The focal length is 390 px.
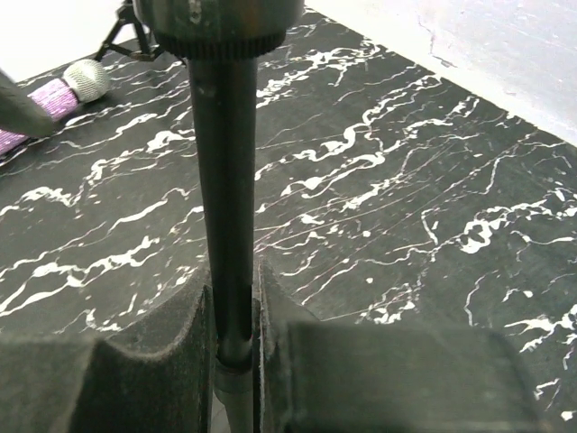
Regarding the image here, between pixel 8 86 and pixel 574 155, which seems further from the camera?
pixel 574 155

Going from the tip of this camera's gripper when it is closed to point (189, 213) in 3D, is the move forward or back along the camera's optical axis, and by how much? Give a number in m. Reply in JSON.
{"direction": "forward", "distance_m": 0.235}

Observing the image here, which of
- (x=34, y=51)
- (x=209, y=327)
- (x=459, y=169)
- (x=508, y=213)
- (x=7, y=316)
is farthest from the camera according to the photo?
(x=34, y=51)

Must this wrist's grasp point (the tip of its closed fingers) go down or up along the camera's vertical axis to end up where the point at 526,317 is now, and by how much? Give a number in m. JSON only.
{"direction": "down", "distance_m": 0.059}

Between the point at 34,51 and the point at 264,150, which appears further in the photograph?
the point at 34,51

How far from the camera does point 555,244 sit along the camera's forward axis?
0.360 m

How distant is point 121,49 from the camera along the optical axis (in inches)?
20.41

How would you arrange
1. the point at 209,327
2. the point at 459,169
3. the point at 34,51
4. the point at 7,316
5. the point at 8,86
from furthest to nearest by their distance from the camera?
the point at 34,51
the point at 459,169
the point at 7,316
the point at 8,86
the point at 209,327

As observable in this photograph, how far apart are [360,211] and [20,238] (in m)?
0.334

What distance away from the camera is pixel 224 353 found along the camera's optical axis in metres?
0.121

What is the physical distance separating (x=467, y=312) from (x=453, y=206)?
11.1cm

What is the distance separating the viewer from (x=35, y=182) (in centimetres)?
41.0

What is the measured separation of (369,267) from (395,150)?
15.6 centimetres

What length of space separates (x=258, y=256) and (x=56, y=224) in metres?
0.210

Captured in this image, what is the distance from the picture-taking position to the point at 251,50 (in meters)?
0.064

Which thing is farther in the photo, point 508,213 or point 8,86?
point 508,213

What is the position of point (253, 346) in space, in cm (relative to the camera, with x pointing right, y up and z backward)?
(-1.1, -4.1, -12.1)

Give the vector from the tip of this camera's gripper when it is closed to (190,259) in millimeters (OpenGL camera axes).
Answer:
(-69, -20, -201)

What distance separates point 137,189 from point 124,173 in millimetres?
31

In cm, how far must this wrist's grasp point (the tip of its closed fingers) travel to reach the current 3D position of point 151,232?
24.7

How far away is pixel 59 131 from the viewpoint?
46.6 centimetres

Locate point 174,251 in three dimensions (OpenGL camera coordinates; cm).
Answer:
(-10.6, -3.2, -35.4)

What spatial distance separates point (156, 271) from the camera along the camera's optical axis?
34.1 cm

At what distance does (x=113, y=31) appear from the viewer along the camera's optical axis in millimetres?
495

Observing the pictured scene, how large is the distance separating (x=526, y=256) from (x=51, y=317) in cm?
40.9

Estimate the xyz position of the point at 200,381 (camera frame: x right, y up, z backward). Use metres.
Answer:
(-0.019, -0.036, -0.083)

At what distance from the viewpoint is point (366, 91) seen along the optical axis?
19.89 inches
